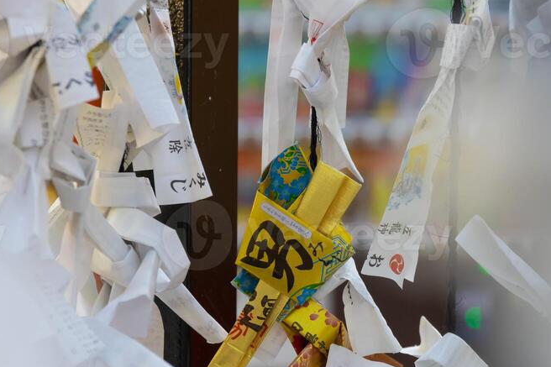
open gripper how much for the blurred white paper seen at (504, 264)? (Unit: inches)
0.5 in
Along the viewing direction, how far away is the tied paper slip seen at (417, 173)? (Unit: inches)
28.1 in
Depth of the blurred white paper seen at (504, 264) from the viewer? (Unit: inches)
28.3 in
